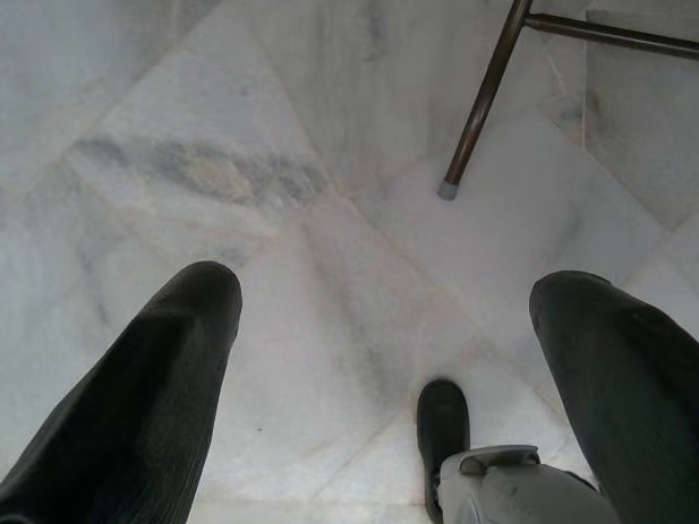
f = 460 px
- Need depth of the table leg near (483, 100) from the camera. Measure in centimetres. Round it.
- Around 56 cm.
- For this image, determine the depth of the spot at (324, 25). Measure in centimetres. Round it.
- Around 69 cm.
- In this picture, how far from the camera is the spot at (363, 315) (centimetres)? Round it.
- Around 64 cm.
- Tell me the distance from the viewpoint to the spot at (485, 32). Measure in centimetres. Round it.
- Around 67 cm.
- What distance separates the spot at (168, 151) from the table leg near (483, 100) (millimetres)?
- Around 451 mm.
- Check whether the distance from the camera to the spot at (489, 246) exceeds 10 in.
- Yes.
